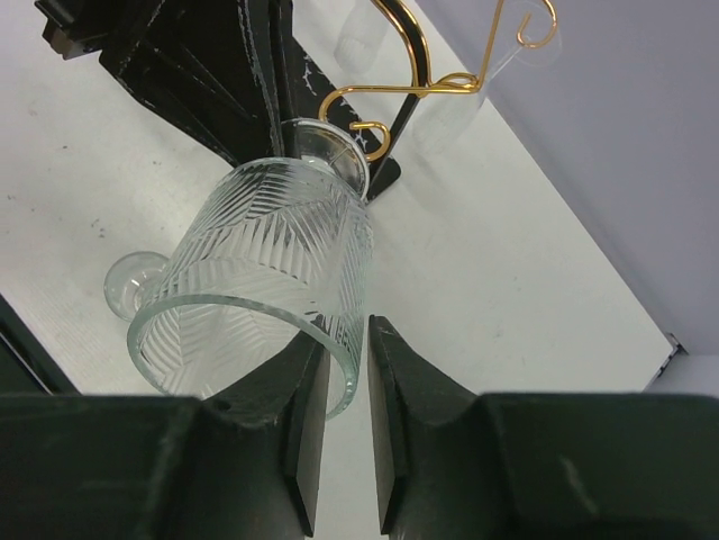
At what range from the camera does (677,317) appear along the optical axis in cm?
71.1

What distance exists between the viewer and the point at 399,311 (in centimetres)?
59.3

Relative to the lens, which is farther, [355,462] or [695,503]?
[355,462]

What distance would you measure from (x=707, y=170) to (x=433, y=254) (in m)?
0.352

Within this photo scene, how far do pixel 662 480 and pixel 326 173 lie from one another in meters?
0.143

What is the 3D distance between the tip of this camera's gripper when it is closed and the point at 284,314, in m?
0.041

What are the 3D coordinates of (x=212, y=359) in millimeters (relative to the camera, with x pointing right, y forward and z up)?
(-51, 156, -32)

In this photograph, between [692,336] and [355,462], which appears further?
[692,336]

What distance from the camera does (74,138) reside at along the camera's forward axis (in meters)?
0.514

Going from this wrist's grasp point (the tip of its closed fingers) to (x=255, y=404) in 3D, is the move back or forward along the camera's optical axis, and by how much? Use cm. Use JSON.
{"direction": "back", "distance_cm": 7.6}

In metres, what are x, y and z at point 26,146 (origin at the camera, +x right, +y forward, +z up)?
(-0.377, 0.497, 0.138)

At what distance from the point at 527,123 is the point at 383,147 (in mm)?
485

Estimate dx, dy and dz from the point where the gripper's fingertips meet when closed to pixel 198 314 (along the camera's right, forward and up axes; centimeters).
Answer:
(-5.2, 0.2, 0.3)

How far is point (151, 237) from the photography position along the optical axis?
0.519 m

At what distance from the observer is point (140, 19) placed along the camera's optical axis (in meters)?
0.155

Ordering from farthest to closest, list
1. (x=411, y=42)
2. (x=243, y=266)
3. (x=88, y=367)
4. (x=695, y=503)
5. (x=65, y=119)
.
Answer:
(x=65, y=119) → (x=88, y=367) → (x=411, y=42) → (x=243, y=266) → (x=695, y=503)

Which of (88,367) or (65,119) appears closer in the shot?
(88,367)

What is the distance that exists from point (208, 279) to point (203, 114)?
104 millimetres

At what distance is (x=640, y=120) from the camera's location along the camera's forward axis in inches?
22.25

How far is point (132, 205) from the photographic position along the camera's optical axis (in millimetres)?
519

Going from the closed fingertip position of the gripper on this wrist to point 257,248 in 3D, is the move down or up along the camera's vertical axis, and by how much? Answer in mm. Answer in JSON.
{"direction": "up", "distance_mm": 24}

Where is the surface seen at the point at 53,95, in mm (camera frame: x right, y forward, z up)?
(-359, 516, 205)

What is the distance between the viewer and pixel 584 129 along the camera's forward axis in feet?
2.079

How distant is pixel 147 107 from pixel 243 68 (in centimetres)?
4.4

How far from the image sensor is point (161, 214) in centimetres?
52.7

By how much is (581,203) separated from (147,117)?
64.9 centimetres

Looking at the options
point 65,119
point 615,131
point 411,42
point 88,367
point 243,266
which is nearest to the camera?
point 243,266
